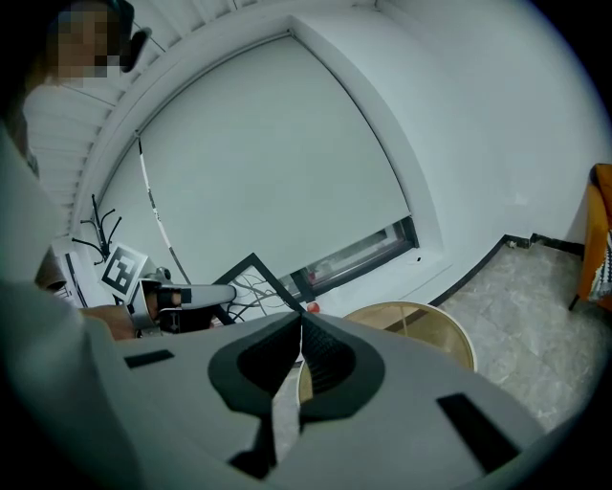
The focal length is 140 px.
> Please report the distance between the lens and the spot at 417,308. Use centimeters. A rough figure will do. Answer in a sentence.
The spot at 417,308 appears at a camera distance of 49 centimeters.
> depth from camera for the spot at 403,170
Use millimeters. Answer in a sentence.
The spot at 403,170 appears at a camera distance of 737 millimeters.
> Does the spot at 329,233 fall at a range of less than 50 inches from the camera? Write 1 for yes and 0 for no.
1
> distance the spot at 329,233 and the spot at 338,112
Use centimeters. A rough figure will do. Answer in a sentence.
Taking depth into account, the spot at 329,233 and the spot at 338,112 are 79 centimeters apart.
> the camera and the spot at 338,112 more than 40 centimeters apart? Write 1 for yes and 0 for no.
1
